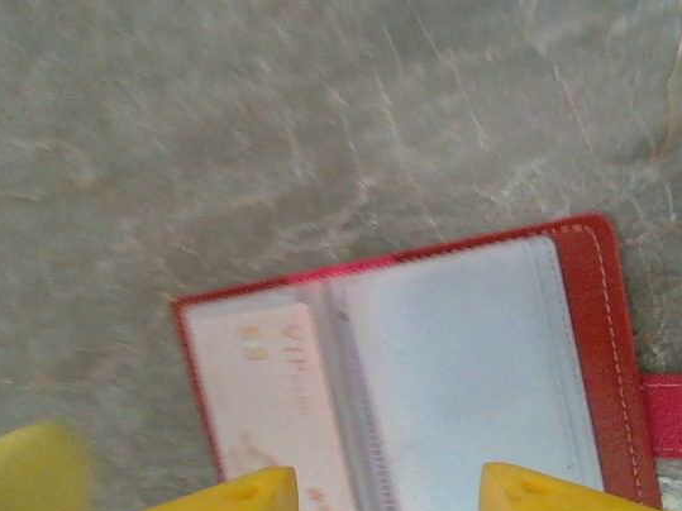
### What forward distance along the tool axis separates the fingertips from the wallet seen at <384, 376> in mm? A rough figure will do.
About 58 mm.

